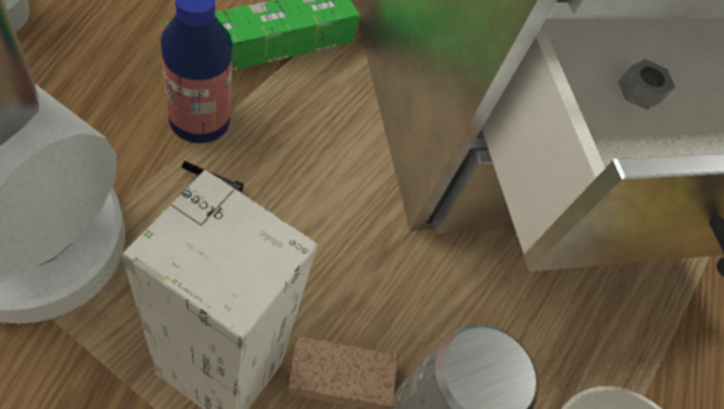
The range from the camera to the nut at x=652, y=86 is 49.7 cm.
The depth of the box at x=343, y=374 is 47.0 cm.
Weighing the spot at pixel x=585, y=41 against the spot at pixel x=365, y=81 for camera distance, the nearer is the spot at pixel x=585, y=41.
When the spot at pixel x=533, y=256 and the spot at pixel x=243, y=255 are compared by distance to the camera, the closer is the spot at pixel x=243, y=255.
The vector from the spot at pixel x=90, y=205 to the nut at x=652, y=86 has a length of 42.2 cm.
